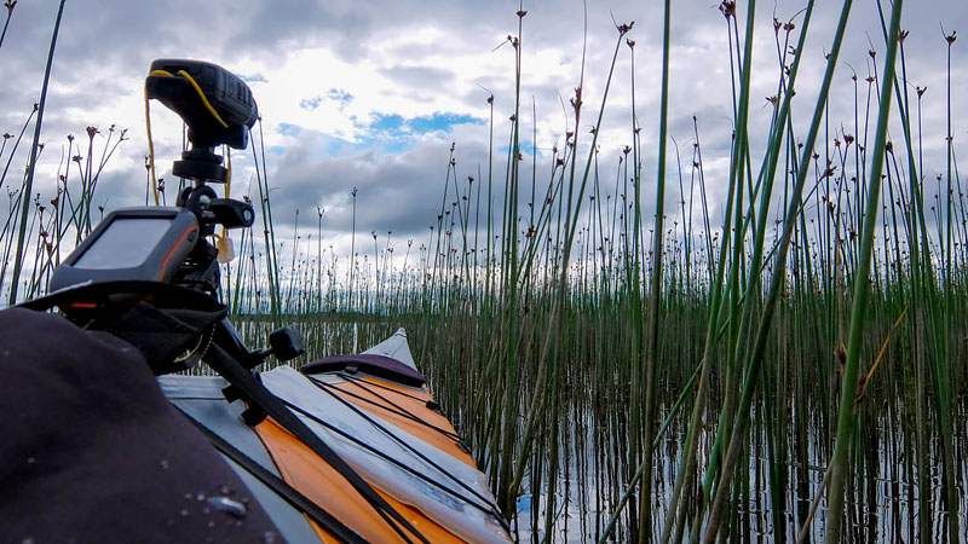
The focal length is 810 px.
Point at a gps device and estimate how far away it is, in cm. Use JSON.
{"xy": [131, 247], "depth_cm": 59.6}
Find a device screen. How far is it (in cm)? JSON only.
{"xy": [125, 243], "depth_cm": 60.1}
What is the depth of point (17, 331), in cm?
47.4
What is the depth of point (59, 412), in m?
0.45
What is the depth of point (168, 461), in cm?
45.2
